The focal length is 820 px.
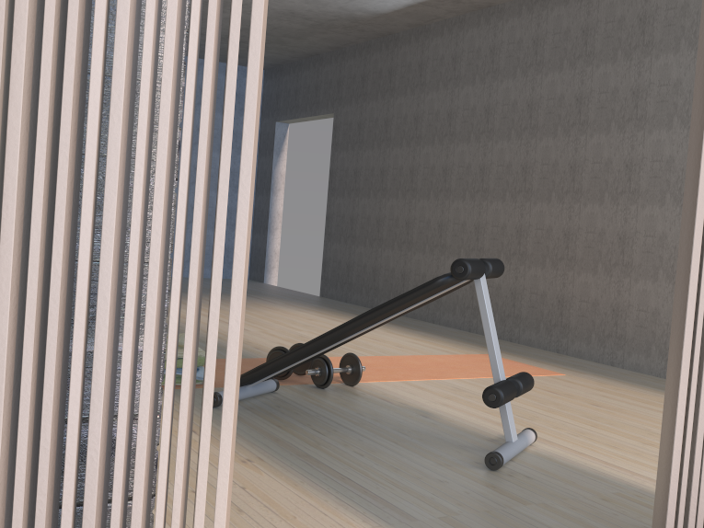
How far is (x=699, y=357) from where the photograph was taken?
5.40 ft

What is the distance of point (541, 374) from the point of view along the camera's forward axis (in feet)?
16.8

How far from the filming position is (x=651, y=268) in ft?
18.1

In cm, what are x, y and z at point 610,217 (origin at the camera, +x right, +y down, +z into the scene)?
(181, -33, 581)

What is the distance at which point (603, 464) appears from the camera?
3195mm

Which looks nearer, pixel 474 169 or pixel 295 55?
pixel 474 169

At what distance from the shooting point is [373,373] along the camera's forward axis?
15.4ft

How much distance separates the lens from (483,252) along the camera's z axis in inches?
272

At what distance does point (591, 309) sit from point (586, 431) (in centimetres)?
235

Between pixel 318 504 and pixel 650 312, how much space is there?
3.71m

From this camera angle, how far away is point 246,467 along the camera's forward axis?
274 centimetres

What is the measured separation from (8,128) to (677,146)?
5147 mm

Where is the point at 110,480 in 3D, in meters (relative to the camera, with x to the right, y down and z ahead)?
(-0.46, 0.41, 1.53)

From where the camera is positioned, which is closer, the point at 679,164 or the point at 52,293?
the point at 52,293

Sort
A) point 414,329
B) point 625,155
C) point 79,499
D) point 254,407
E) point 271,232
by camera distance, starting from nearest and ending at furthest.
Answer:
point 79,499 → point 254,407 → point 625,155 → point 414,329 → point 271,232

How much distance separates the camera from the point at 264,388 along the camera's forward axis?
383cm

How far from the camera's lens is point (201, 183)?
3.42 feet

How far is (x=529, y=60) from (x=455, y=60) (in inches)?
36.8

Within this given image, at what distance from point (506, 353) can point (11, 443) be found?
5203mm

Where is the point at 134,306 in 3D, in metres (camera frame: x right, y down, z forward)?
(-0.27, 0.05, 1.01)

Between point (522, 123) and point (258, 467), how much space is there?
455 centimetres

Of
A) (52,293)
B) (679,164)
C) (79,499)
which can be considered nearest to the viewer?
(52,293)

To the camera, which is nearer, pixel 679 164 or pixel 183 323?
pixel 679 164
